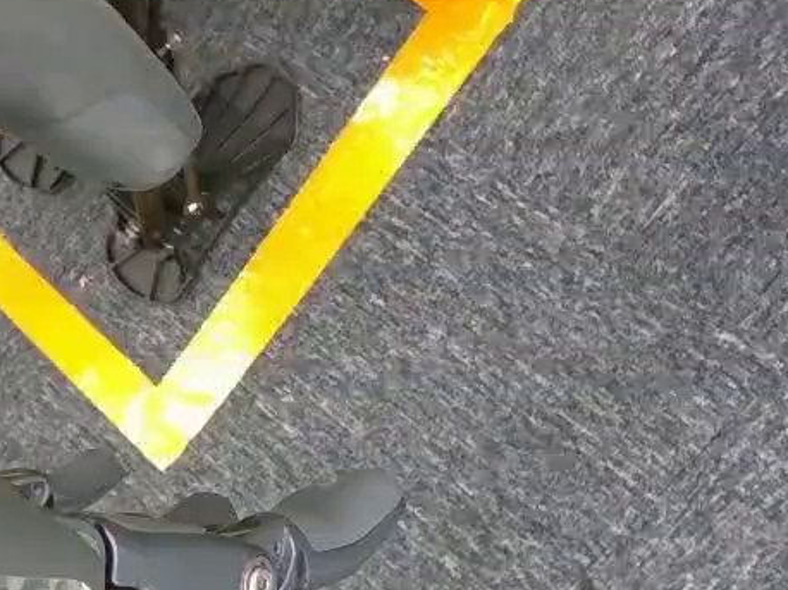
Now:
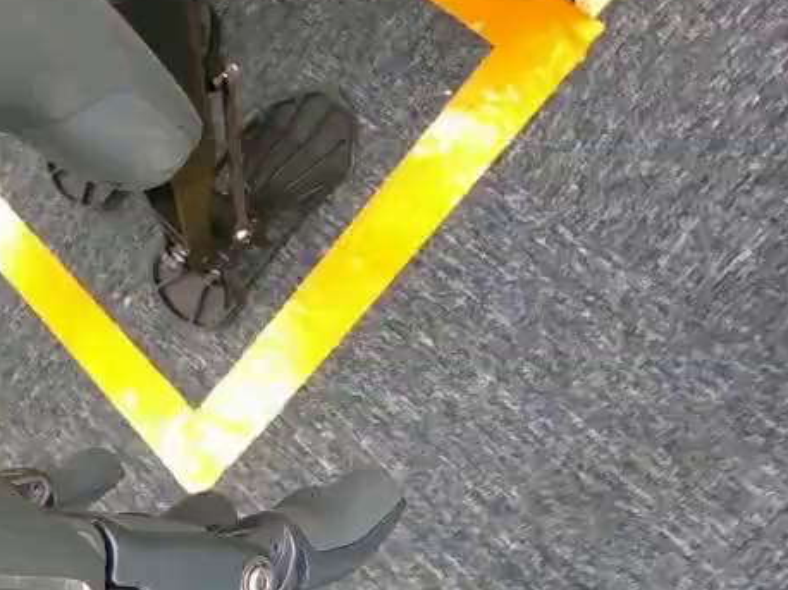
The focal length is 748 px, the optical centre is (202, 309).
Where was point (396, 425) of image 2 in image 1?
[354, 385]
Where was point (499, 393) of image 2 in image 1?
[450, 346]
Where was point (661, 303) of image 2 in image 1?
[596, 250]
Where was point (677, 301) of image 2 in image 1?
[610, 248]
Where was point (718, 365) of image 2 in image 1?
[650, 305]
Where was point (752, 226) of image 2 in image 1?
[675, 172]
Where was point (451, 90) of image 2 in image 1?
[388, 56]
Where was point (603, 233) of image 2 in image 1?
[539, 186]
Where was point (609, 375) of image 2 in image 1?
[552, 322]
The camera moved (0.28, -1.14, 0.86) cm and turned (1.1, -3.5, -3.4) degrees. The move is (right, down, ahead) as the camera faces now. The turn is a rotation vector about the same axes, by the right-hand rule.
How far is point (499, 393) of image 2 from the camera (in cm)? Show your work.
Match in image 1: (450, 346)
Lens distortion: small
Corrected for the turn = (450, 346) rotated by (-1.1, 3.5, 3.4) degrees = (499, 378)
Shift in y = 378 - 393 = -15 px
Pixels from centre = 378 - 309 = 69 px
Depth = (focal length · move down - pixels from centre · move ahead) / shift = (748 · (-1.14) - 69 · 0.86) / (-15) = (-852.72 - 59.34) / (-15) = -912.06 / (-15) = 60.8 cm
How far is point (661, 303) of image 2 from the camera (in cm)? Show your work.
Match in image 1: (596, 250)
Lens distortion: small
Corrected for the turn = (596, 250) rotated by (-1.1, 3.5, 3.4) degrees = (658, 288)
Shift in y = 288 - 303 = -15 px
Pixels from centre = 288 - 309 = -21 px
Depth = (focal length · move down - pixels from centre · move ahead) / shift = (748 · (-1.14) - (-21) · 0.86) / (-15) = (-852.72 - (-18.06)) / (-15) = -834.66 / (-15) = 55.6 cm
